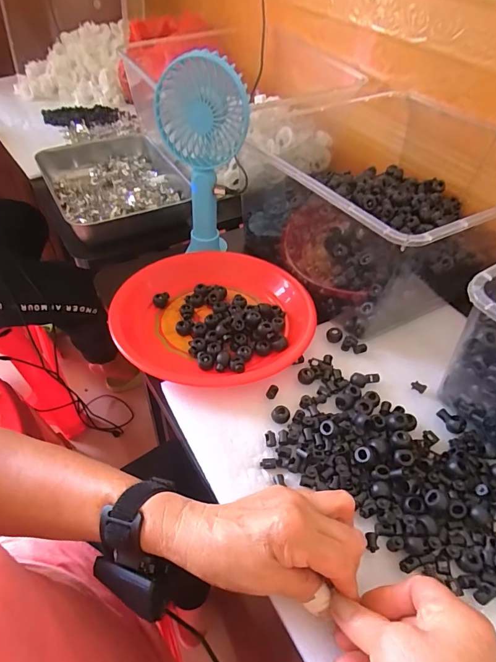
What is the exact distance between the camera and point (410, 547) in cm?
28.2

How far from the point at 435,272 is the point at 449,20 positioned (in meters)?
0.329

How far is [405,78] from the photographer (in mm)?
632

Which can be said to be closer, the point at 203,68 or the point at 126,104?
the point at 203,68

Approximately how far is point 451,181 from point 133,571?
628 millimetres

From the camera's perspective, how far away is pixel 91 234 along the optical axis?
0.544 meters

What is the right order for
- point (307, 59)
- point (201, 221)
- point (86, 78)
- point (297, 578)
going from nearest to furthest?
point (297, 578) < point (201, 221) < point (307, 59) < point (86, 78)

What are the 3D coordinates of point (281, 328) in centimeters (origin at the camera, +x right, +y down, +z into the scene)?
(3.5, 0.6, 45.4)

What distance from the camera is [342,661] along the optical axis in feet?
0.726

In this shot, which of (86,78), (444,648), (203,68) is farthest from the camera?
(86,78)

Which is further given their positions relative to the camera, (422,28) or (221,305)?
(422,28)

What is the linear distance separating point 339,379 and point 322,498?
5.89 inches

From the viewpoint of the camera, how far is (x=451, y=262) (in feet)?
1.449

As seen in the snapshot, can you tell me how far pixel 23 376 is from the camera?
0.915 metres

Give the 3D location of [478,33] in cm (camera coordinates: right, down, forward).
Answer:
(25.9, -32.8, 53.5)

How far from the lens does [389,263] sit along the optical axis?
1.508 feet

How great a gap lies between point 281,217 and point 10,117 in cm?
69.9

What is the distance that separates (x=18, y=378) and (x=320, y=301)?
0.804 meters

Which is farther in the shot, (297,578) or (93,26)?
(93,26)

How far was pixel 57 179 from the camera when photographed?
665 millimetres

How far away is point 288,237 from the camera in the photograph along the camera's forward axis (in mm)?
530

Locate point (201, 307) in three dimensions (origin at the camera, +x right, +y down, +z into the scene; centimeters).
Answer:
(-6.0, -2.0, 47.6)

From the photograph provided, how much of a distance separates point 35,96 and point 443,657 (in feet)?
3.720
